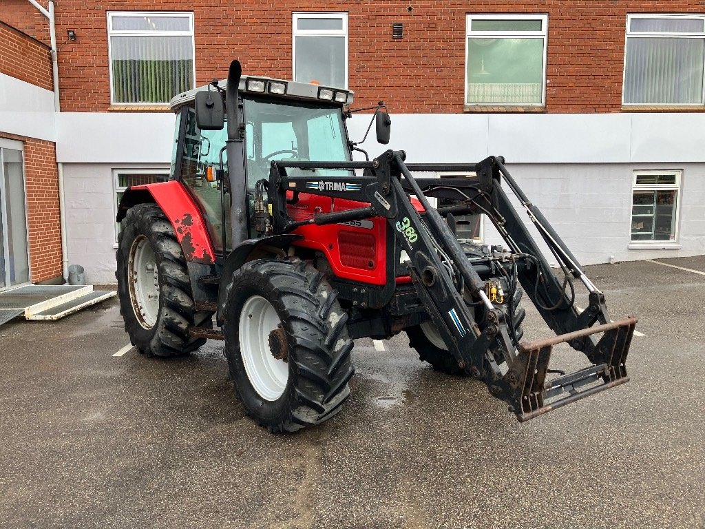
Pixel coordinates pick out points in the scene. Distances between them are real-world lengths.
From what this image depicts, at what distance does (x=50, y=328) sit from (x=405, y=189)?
4998mm

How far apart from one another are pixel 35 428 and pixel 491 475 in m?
2.96

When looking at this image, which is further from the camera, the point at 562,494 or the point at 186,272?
the point at 186,272

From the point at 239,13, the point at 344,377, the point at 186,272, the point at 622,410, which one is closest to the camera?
the point at 344,377

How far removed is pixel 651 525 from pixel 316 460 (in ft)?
5.78

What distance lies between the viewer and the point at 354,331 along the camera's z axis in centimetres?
424

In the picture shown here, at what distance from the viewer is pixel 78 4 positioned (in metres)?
9.98

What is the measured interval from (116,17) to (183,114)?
609 centimetres

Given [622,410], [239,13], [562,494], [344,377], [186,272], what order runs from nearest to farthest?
[562,494] < [344,377] < [622,410] < [186,272] < [239,13]

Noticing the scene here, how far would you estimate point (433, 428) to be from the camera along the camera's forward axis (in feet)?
13.0

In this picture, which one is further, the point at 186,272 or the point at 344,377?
the point at 186,272

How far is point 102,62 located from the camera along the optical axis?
33.1 ft

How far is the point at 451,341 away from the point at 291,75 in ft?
26.2

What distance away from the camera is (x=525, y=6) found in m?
10.3

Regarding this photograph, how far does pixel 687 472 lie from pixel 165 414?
10.8ft

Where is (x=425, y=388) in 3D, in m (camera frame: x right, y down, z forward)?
(0.59, 0.99, 4.77)

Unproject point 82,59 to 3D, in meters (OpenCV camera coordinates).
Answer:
(-4.59, -3.48, 10.06)

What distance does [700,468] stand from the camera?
11.0 feet

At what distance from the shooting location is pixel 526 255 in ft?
13.2

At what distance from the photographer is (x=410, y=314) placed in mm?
4188

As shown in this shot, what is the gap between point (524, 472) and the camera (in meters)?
3.31

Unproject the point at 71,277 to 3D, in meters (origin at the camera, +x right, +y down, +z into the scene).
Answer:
(-4.80, 0.22, 10.14)

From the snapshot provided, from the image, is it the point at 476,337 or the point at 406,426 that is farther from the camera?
the point at 406,426
